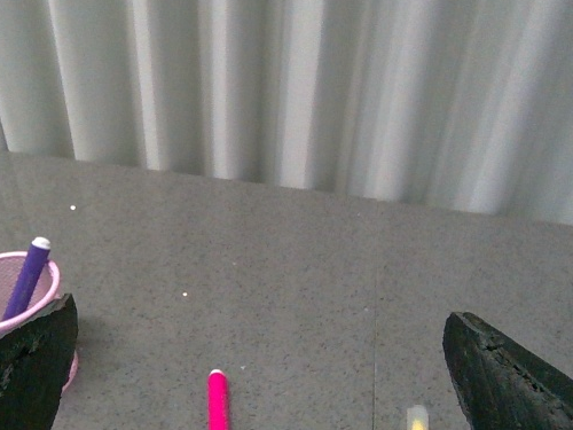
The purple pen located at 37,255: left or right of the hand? Left.
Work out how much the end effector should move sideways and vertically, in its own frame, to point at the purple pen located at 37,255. Left 152mm / down 129mm.
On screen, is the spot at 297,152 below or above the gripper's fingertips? Above.
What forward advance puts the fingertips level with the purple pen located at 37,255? 210mm.
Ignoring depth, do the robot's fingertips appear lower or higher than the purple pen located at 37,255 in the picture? Lower.
